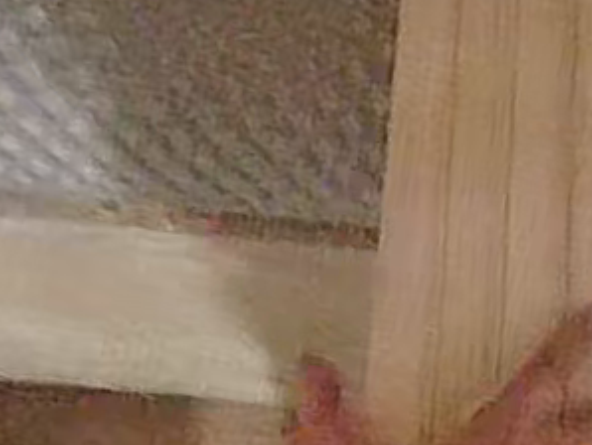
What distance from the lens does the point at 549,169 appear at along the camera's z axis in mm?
573

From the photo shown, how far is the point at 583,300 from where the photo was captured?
55.1 centimetres

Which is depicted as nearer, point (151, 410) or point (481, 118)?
point (481, 118)

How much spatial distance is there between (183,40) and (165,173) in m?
0.075

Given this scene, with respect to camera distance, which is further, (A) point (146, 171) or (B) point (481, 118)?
(A) point (146, 171)

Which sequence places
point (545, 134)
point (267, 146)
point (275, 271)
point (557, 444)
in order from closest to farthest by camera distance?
point (557, 444) → point (545, 134) → point (267, 146) → point (275, 271)

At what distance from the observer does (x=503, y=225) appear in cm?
56.5

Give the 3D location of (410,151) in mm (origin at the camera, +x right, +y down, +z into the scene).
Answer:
(57, -35, 585)

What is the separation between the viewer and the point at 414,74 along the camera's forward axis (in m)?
0.599

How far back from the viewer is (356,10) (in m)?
0.637

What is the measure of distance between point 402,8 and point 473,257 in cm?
14.7

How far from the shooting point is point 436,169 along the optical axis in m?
0.576

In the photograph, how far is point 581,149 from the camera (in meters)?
0.576

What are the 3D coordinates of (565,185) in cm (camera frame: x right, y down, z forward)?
(13.2, -1.8, 57.1)

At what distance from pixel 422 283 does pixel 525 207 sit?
2.50 inches

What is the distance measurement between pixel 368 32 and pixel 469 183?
0.114 meters

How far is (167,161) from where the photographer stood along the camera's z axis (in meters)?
0.659

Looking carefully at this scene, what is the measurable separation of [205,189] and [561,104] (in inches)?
8.01

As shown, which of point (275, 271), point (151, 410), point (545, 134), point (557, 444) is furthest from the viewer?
point (151, 410)

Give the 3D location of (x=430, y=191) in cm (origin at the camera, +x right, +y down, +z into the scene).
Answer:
(6.6, -1.5, 57.4)

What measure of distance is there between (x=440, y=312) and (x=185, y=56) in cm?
20.3

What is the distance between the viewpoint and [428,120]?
0.585 meters
